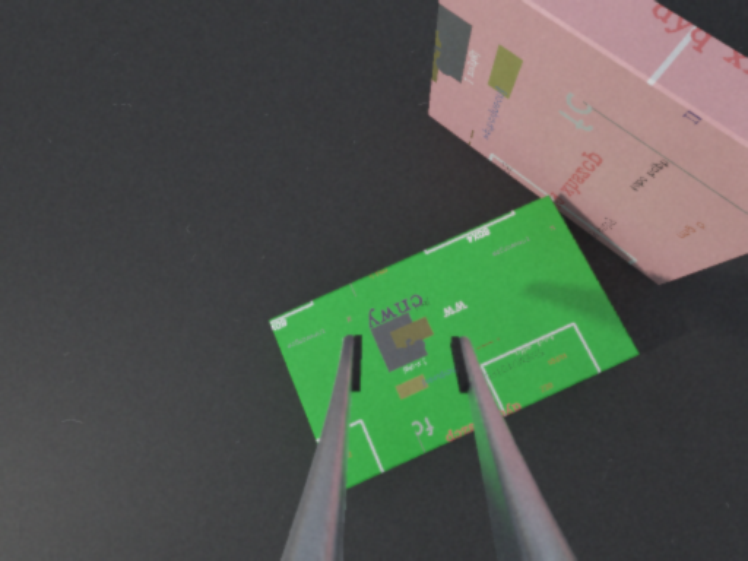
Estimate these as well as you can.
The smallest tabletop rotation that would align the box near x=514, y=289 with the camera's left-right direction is 24°.
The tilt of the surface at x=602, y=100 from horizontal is 90°.
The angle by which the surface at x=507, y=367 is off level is 0°.
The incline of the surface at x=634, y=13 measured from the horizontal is 0°.
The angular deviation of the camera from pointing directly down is 12°.
